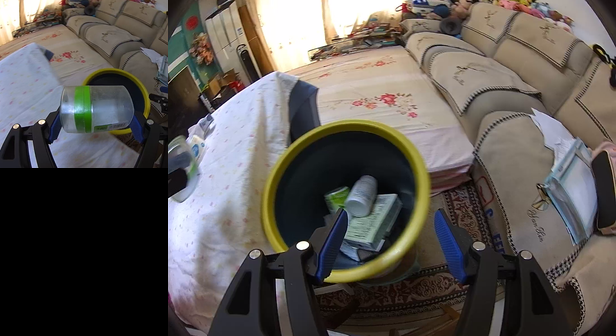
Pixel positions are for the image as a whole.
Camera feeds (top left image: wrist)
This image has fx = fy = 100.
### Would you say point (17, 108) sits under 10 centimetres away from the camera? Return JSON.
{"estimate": false}

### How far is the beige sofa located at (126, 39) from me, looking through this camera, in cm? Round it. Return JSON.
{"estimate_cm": 92}

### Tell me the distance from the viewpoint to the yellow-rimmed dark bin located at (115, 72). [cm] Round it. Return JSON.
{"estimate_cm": 35}

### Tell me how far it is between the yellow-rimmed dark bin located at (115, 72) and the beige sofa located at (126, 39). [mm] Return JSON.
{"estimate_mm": 820}

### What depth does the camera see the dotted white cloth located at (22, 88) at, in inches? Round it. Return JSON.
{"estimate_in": 9}

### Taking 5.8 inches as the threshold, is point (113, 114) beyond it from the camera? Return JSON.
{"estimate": false}

